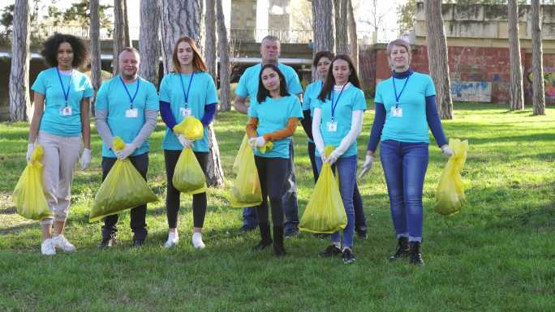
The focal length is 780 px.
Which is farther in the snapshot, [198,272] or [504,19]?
[504,19]

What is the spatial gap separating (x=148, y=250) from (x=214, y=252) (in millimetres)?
541

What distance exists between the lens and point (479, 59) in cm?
4047

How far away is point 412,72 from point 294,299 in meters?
2.02

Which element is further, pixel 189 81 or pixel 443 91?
pixel 443 91

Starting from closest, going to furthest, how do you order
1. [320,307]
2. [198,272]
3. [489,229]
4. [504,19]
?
1. [320,307]
2. [198,272]
3. [489,229]
4. [504,19]

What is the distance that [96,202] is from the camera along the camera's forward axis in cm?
623

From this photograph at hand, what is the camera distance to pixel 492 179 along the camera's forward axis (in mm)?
10672

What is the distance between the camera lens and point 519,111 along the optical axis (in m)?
29.0

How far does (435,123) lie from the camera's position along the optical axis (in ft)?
19.1

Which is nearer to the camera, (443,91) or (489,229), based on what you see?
(489,229)

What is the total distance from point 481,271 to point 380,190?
4424 millimetres

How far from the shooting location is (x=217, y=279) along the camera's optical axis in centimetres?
538

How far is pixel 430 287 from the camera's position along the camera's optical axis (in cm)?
513

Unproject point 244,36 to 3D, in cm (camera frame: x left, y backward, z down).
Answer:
(188, -4472, -689)

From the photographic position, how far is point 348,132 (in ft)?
19.6

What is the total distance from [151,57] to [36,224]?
1036cm

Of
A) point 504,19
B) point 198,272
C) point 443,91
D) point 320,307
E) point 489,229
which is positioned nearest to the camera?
point 320,307

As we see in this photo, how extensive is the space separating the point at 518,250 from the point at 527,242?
0.37 metres

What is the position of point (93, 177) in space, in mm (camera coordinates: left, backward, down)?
(2562, -10867, 294)

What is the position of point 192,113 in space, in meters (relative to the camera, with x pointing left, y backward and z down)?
(0.69, -6.37, -0.34)

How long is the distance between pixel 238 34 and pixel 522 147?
31.1 m

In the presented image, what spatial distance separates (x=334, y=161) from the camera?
19.3 ft
